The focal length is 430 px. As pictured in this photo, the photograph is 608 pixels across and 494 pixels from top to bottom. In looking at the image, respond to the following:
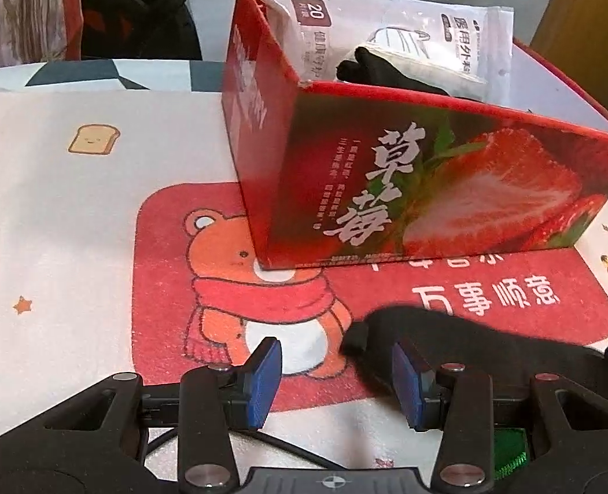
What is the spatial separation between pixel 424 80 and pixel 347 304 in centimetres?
22.7

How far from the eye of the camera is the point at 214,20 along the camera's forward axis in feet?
2.489

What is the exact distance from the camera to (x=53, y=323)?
0.705ft

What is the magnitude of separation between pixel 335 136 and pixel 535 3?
78.8 cm

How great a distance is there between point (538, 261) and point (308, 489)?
0.349 metres

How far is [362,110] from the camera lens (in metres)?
0.199

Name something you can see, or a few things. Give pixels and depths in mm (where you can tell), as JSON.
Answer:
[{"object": "black eye mask", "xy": [465, 335]}, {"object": "white printed tablecloth", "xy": [25, 214], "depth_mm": 260}, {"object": "red strawberry-print box", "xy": [401, 179], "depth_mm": 238}, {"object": "red bear mat", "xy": [240, 294], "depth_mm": 258}]

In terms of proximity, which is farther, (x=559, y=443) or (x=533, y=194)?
(x=533, y=194)

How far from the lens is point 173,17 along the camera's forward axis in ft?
2.606

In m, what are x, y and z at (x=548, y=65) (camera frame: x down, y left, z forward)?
(-0.189, -0.249, 0.367)

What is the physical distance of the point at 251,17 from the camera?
26.9cm

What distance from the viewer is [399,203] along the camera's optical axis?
0.253 m

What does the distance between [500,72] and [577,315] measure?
263 millimetres

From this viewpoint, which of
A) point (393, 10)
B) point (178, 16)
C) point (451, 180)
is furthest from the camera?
point (178, 16)

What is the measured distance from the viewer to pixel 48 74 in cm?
40.2

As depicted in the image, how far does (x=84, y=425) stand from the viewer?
3.04 inches

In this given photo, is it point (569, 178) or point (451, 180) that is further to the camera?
point (569, 178)

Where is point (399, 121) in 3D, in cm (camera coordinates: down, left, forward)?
(-6.3, -4.7, 20.7)
